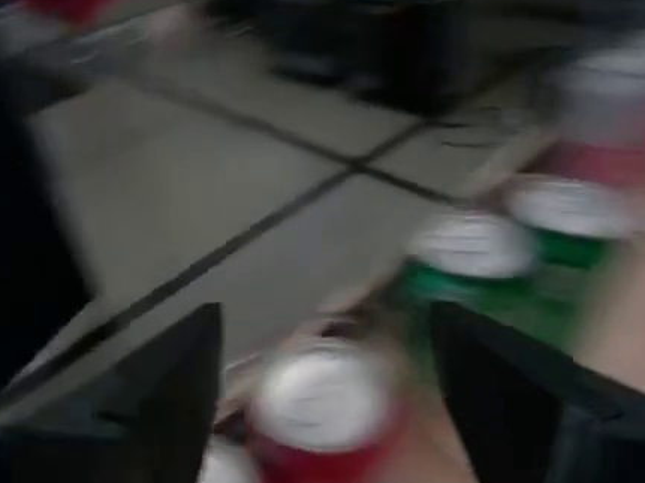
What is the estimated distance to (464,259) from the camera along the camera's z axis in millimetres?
252

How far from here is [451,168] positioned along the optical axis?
2131mm

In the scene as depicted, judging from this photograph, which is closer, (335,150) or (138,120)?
(335,150)

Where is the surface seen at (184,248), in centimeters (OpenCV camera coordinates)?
(-53.0, 2.9, 181.8)

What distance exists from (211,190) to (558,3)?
242.6cm

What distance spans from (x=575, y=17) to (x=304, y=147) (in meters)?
1.918

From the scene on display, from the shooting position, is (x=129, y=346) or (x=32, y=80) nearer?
(x=129, y=346)

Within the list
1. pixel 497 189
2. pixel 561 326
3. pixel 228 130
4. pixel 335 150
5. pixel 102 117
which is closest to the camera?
pixel 561 326

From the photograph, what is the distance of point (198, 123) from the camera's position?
2656mm

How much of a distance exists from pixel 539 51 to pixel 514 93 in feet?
1.518

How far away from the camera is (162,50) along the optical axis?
3726 mm

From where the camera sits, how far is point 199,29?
4.031 m

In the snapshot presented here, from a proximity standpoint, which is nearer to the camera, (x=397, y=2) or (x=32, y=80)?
(x=397, y=2)

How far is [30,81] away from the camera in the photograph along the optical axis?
9.417 feet

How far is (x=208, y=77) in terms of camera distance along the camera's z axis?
319.0 centimetres

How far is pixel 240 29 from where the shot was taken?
3.835 meters

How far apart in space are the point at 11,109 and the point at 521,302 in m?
1.318

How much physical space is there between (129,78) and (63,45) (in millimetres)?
459

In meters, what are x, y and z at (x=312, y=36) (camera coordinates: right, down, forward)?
(-0.067, -1.197, 2.830)

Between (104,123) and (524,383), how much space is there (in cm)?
309.8

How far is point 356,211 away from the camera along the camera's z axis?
1932 mm

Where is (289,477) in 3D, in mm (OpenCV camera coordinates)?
(-15, 106, 216)

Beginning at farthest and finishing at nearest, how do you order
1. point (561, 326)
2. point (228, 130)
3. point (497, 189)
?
point (228, 130) → point (497, 189) → point (561, 326)
